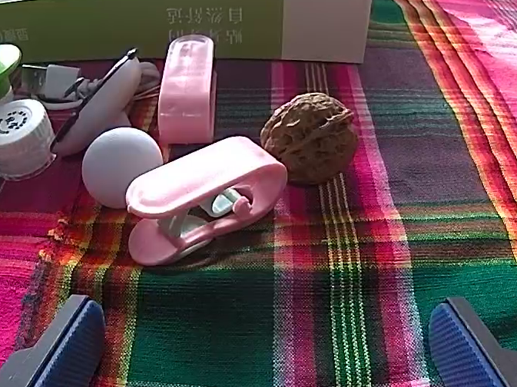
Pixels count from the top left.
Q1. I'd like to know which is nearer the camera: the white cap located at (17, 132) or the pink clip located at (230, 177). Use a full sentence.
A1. Looking at the white cap located at (17, 132) and the pink clip located at (230, 177), what sits nearer the lens is the pink clip.

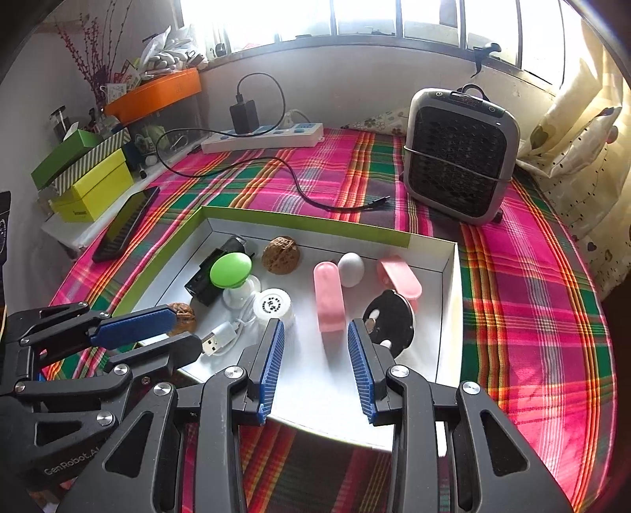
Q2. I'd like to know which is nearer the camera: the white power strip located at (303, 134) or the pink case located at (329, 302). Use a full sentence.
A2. Looking at the white power strip located at (303, 134) and the pink case located at (329, 302), what sits nearer the lens is the pink case.

